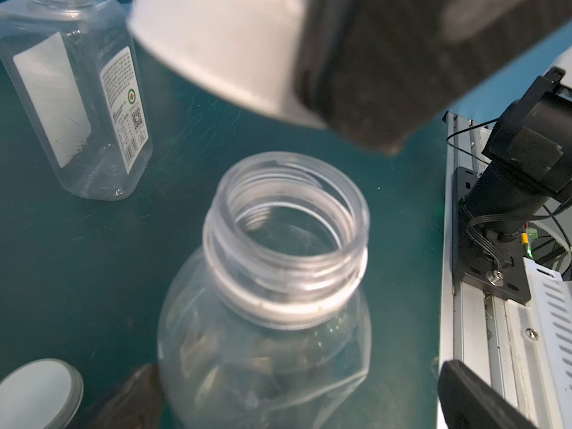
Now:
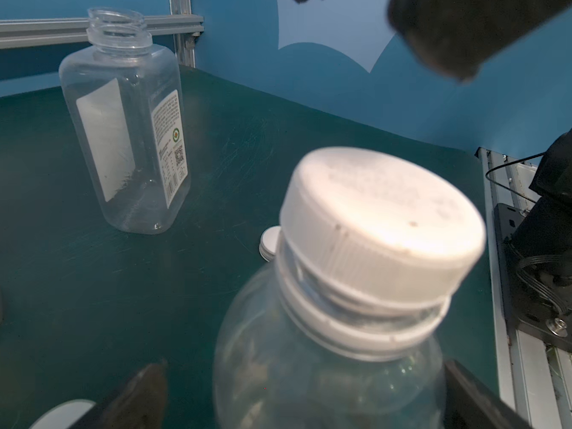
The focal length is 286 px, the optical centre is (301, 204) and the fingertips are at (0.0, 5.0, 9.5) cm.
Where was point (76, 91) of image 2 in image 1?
[11, 46]
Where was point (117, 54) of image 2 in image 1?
[55, 5]
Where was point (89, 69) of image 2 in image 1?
[22, 21]
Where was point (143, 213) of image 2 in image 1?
[103, 179]
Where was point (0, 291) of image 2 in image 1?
out of view
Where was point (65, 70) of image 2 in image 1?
out of view
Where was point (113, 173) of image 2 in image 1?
[64, 137]
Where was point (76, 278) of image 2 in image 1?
[34, 246]
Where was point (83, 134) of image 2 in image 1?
[26, 95]
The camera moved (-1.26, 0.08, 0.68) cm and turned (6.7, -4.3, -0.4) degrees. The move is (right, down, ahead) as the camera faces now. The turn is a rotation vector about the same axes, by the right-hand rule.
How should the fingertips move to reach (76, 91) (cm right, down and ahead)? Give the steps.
Same point in image 1: (11, 46)
Lens distortion: small, but non-square pixels can throw off triangulation
Depth by eye ≈ 18.3 cm
Right of the camera ≈ -14.4 cm
Down from the camera ≈ -6.8 cm
From the fingertips = (right, down, depth) − fingertips = (-14.4, -6.8, 18.3) − (0.0, 5.0, 9.5) = (-14.4, -11.8, 8.8) cm
Would the fingertips close on that exact spot? no
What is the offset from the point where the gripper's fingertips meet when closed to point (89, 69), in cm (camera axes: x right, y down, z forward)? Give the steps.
Same point in image 1: (22, 21)
Lens distortion: small
Without the rotation = (22, 21) rotated by (-6.7, 4.3, 0.4) degrees = (77, 73)
Parallax in x = 77 − 89 = -12 px
Pixels from centre = 77 − 301 = -224 px
Depth = (focal length × move right − pixels from centre × move ahead) / parallax = (286 × (-1.26) − (-224) × 0.68) / (-12) = (-360.36 − (-152.32)) / (-12) = -208.04 / (-12) = 17.3 cm
Right of the camera ≈ -12.9 cm
Down from the camera ≈ -7.7 cm
From the fingertips = (right, down, depth) − fingertips = (-12.9, -7.7, 17.3) − (0.0, 5.0, 9.5) = (-12.9, -12.7, 7.8) cm
Would the fingertips close on that exact spot? no
